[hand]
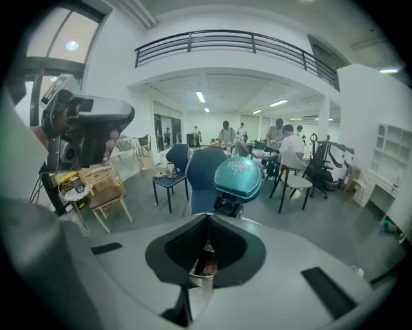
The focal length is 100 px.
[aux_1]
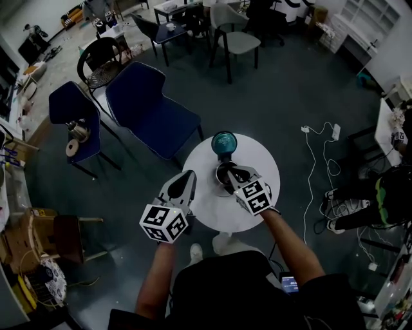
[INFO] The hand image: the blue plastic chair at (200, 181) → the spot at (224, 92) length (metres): 4.3
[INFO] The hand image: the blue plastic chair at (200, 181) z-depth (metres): 1.0
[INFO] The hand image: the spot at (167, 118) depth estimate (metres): 5.0
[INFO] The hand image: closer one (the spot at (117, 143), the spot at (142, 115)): spot at (117, 143)
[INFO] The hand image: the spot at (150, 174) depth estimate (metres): 2.5
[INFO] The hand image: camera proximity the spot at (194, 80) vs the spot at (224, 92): spot at (194, 80)
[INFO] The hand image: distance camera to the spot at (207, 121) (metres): 5.9
